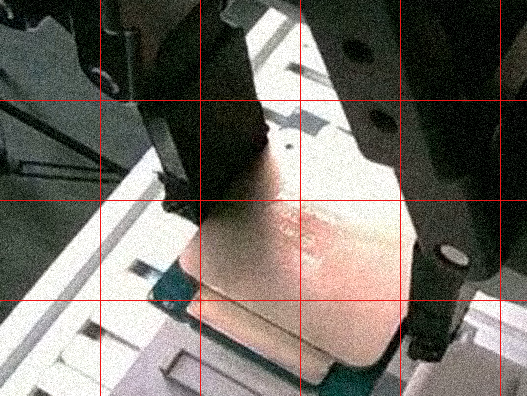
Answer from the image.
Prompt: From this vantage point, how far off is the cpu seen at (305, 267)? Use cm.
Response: 14.3cm

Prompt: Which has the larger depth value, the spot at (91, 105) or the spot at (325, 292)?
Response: the spot at (91, 105)

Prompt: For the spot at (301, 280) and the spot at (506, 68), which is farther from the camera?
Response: the spot at (301, 280)

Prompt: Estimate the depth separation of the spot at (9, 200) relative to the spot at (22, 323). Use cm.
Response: 108.4cm

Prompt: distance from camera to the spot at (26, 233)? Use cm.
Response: 145.3cm

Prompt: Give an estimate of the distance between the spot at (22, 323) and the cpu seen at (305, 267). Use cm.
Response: 30.1cm

